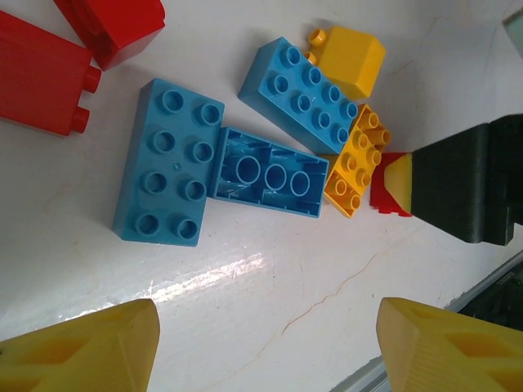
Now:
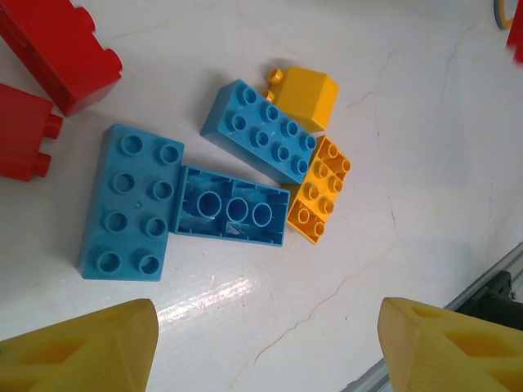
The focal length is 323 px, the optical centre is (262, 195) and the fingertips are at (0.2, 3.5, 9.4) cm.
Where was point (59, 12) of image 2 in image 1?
out of view
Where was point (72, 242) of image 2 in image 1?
[109, 203]
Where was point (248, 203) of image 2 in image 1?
[286, 171]
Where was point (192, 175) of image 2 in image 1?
[230, 139]
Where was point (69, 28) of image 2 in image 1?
out of view
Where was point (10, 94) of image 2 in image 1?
[48, 39]
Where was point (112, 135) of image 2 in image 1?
[152, 90]
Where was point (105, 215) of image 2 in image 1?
[144, 175]
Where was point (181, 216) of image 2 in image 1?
[219, 181]
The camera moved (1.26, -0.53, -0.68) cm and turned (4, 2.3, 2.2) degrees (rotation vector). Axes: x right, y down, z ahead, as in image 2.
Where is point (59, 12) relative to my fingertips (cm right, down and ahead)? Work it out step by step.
In image 1: out of view, so can't triangulate
Estimated depth ≈ 10.8 cm
Right of the camera = (x − centre x) × depth ÷ focal length = (59 − 262) × 10.8 ÷ 323 = -6.8 cm
Down from the camera = (y − centre y) × depth ÷ focal length = (12 − 195) × 10.8 ÷ 323 = -6.1 cm
From the fingertips = (right, down, depth) − fingertips = (-6.8, -6.1, 10.8) − (0.2, 3.5, 9.4) = (-7.0, -9.6, 1.4) cm
Between the fingers? no
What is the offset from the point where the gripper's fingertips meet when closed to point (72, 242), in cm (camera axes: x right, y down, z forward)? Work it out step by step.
In image 1: (109, 203)
Lens distortion: small
Without the rotation = (109, 203) rotated by (-4, -2.3, -2.2) degrees = (93, 232)
Disparity in x = 93 − 72 = 21 px
Pixels from centre = 93 − 262 = -169 px
Depth = (focal length × move right − pixels from centre × move ahead) ÷ disparity = (323 × 1.26 − (-169) × (-0.68)) ÷ 21 = (406.98 − 114.92) ÷ 21 = 292.06 ÷ 21 = 13.9 cm
Right of the camera = (x − centre x) × depth ÷ focal length = (72 − 262) × 13.9 ÷ 323 = -8.2 cm
Down from the camera = (y − centre y) × depth ÷ focal length = (242 − 195) × 13.9 ÷ 323 = 2.0 cm
From the fingertips = (right, down, depth) − fingertips = (-8.2, 2.0, 13.9) − (0.2, 3.5, 9.4) = (-8.4, -1.5, 4.5) cm
Between the fingers? no
